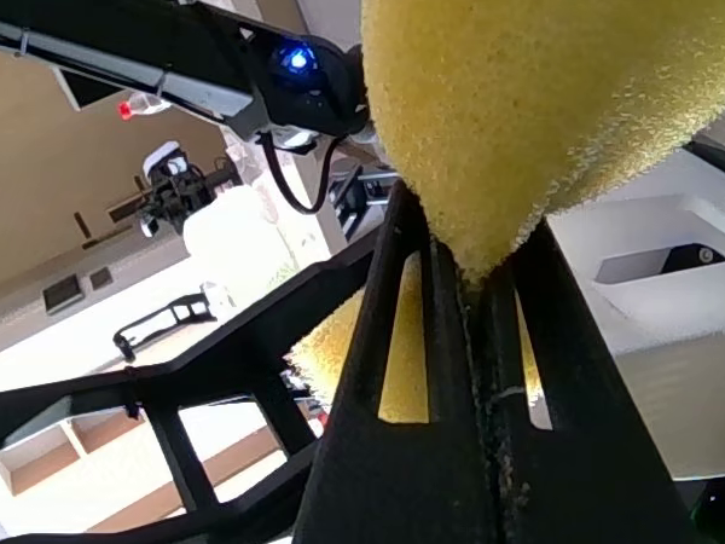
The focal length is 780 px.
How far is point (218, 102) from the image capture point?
60.6cm

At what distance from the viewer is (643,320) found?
309mm

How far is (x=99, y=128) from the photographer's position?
432.4 cm

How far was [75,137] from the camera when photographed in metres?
4.291

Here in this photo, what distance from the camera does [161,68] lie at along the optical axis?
58.1 cm

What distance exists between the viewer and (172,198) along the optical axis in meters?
2.534

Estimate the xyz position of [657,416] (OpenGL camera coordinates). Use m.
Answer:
(0.127, -0.061, -0.328)

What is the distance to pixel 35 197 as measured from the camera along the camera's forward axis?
4.317m

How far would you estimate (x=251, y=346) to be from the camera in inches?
13.03

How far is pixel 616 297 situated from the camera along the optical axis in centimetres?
31.7
